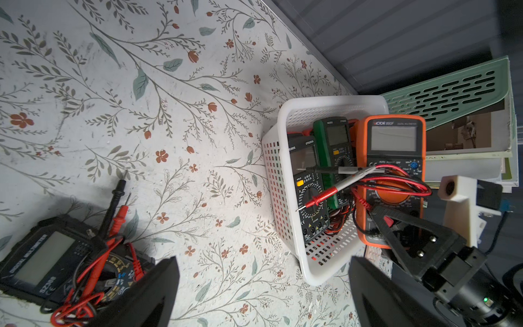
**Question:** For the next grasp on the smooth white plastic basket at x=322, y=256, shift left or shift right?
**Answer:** right

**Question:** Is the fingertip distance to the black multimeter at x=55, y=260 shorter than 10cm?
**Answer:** no

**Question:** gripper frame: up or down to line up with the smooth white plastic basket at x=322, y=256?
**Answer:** down

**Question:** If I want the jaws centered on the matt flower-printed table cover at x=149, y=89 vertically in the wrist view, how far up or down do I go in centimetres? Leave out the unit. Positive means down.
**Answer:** -6.0

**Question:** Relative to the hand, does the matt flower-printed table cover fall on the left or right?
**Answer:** left

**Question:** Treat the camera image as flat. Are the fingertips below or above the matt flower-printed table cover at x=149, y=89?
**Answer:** below

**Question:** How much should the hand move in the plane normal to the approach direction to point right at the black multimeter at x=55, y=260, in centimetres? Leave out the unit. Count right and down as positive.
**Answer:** (-20.0, 7.1)

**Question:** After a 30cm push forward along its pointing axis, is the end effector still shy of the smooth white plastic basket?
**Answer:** no

